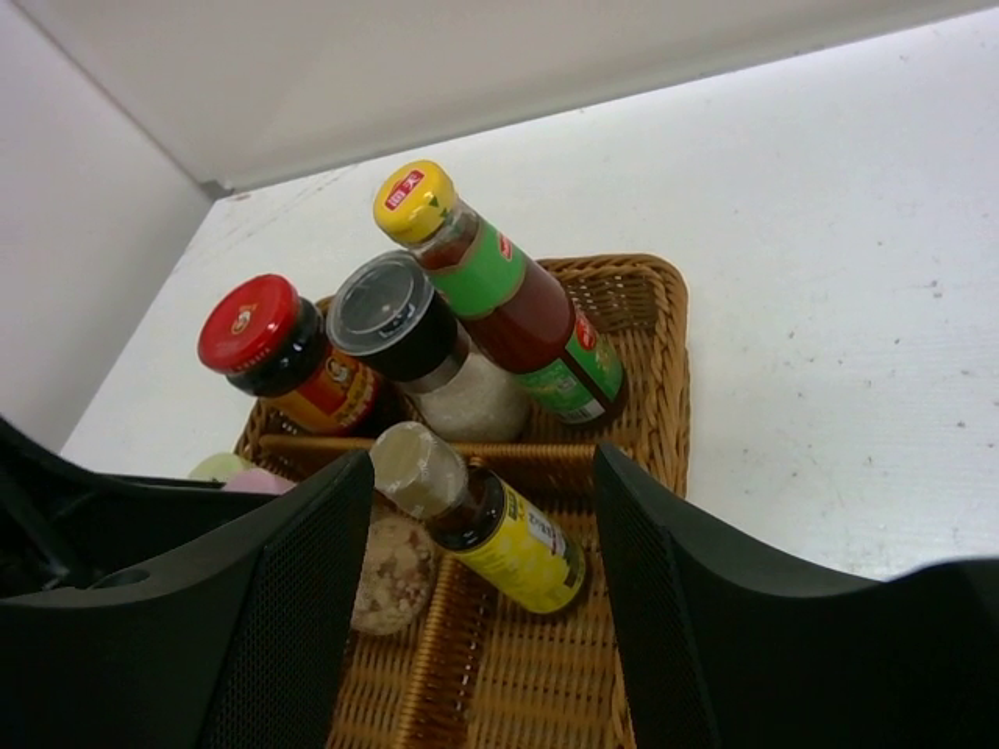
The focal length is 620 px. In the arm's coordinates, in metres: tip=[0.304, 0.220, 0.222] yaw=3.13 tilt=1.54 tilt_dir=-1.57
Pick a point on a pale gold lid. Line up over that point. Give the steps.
Pale gold lid: pixel (422, 475)
Where the gripper would land: (675, 653)
Error right in the image ≈ -0.045 m
Error up in the image ≈ 0.027 m
Image right, in the arm's axes = (cos(yaw), sin(yaw)) = (cos(3.13), sin(3.13)) = (-1.000, 0.012)
Image up, in the arm's axes = (-sin(yaw), cos(yaw)) = (-0.012, -1.000)
Move = error right * image right + error up * image up = -0.045 * (-1.000, 0.012) + 0.027 * (-0.012, -1.000) = (0.045, -0.028) m
New position = tip + move = (0.304, 0.220) + (0.045, -0.028) = (0.349, 0.192) m
Length of the move = sqrt(0.045^2 + (-0.028)^2) = 0.053 m
Lined up already (within 0.02 m)? 0.053 >= 0.02, so no
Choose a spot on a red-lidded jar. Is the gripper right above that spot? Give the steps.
Red-lidded jar: pixel (261, 339)
Where the gripper would land: (675, 653)
Error right in the image ≈ -0.162 m
Error up in the image ≈ 0.143 m
Image right, in the arm's axes = (cos(yaw), sin(yaw)) = (cos(3.13), sin(3.13)) = (-1.000, 0.012)
Image up, in the arm's axes = (-sin(yaw), cos(yaw)) = (-0.012, -1.000)
Move = error right * image right + error up * image up = -0.162 * (-1.000, 0.012) + 0.143 * (-0.012, -1.000) = (0.160, -0.145) m
New position = tip + move = (0.304, 0.220) + (0.160, -0.145) = (0.464, 0.075) m
Length of the move = sqrt(0.160^2 + (-0.145)^2) = 0.216 m
Lined up (within 0.02 m)? 0.216 >= 0.02, so no
